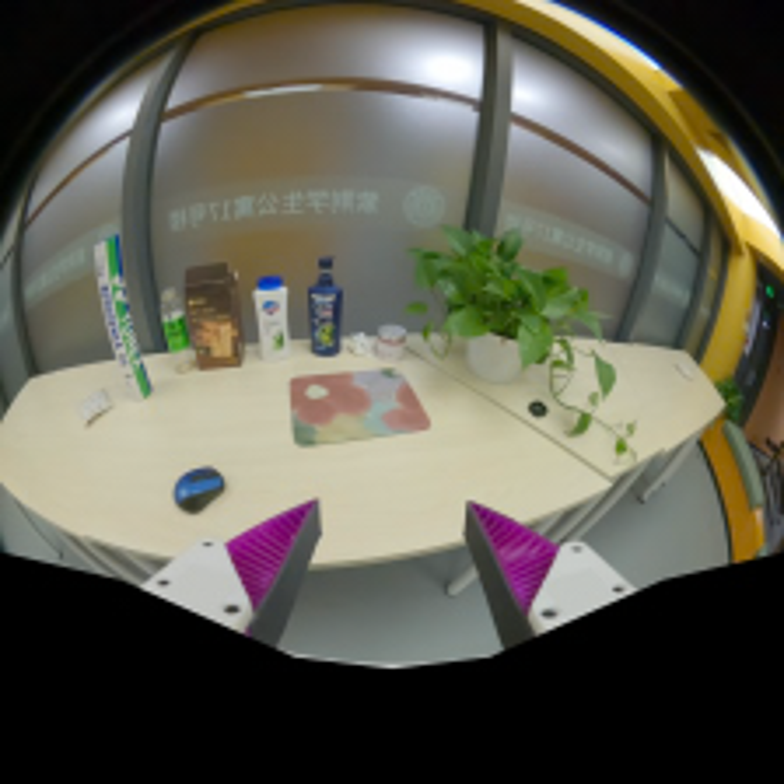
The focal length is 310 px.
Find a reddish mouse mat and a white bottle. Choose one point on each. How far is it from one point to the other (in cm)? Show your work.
Reddish mouse mat: pixel (358, 407), depth ≈ 60.1 cm
White bottle: pixel (271, 316), depth ≈ 63.6 cm
Offset in the image plane ≈ 28.6 cm
Depth offset = 63.6 − 60.1 = 3.5 cm
Distance = √(offset in the image plane² + depth offset²) = √(28.6² + 3.5²) = 28.8 cm
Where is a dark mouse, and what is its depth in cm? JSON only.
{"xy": [201, 488], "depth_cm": 36.9}
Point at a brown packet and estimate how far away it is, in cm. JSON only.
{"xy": [211, 316], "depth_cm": 57.9}
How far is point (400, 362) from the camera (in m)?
0.76
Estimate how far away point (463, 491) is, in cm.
46.5
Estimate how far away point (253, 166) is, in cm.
55.7
